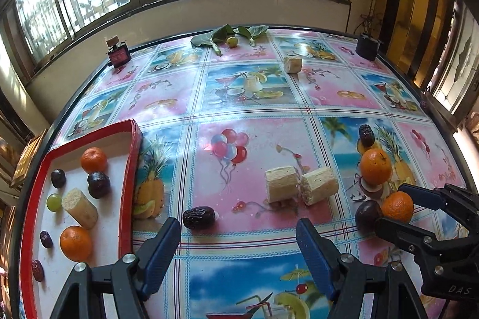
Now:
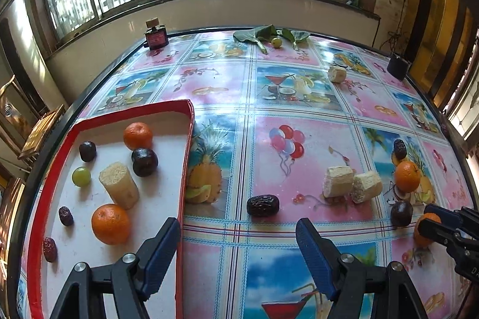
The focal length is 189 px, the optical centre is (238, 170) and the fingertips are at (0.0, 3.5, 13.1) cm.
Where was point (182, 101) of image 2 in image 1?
[128, 121]
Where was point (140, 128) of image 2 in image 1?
[93, 153]
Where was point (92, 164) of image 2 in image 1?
[63, 190]
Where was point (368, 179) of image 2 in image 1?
[316, 177]
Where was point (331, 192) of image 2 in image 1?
[271, 197]
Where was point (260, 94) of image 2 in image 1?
[207, 99]
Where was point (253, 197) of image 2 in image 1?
[188, 209]
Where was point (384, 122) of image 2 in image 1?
[349, 108]
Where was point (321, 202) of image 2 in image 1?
[265, 208]
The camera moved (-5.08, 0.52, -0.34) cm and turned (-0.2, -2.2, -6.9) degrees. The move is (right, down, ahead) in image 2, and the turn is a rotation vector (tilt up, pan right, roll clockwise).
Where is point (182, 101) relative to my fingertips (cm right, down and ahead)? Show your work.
Same point in image 1: (128, 121)
Lens distortion: too large to triangulate
Depth ≈ 19.4 cm
Right of the camera ≈ -6.2 cm
Down from the camera ≈ -7.7 cm
From the fingertips = (right, down, depth) - fingertips = (-6.2, -7.7, 19.4) - (0.0, 3.5, 13.1) = (-6.2, -11.2, 6.3) cm
Would closing now pinch that exact spot? no
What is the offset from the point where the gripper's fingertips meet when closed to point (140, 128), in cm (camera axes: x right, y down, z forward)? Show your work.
Same point in image 1: (93, 153)
Lens distortion: too large to triangulate
Depth ≈ 17.6 cm
Right of the camera ≈ -10.3 cm
Down from the camera ≈ -4.4 cm
From the fingertips = (right, down, depth) - fingertips = (-10.3, -4.4, 17.6) - (0.0, 3.5, 13.1) = (-10.3, -7.9, 4.5) cm
Would closing now pinch that exact spot? no
